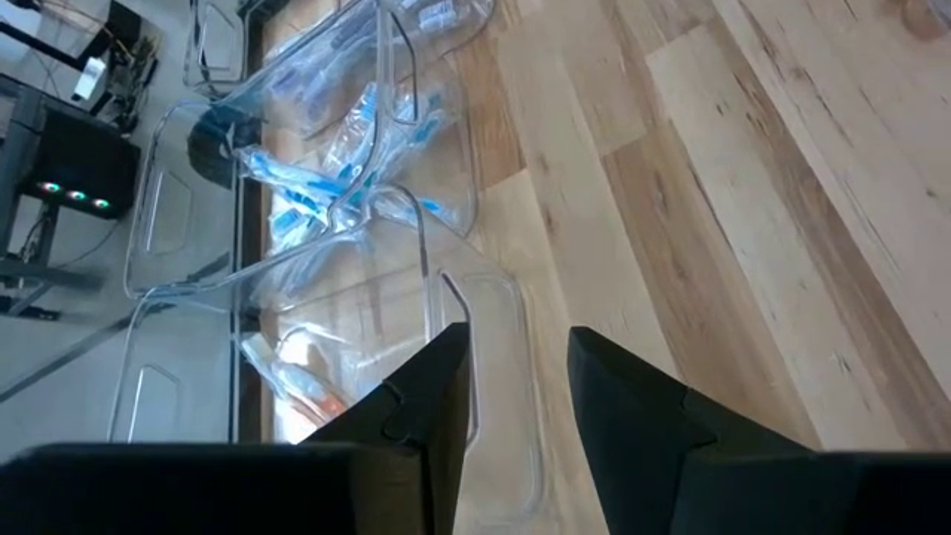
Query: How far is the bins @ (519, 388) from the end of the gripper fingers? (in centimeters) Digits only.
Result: 16.3
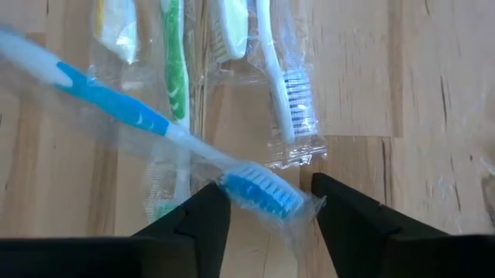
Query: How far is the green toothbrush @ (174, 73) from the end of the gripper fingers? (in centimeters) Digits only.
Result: 6.7
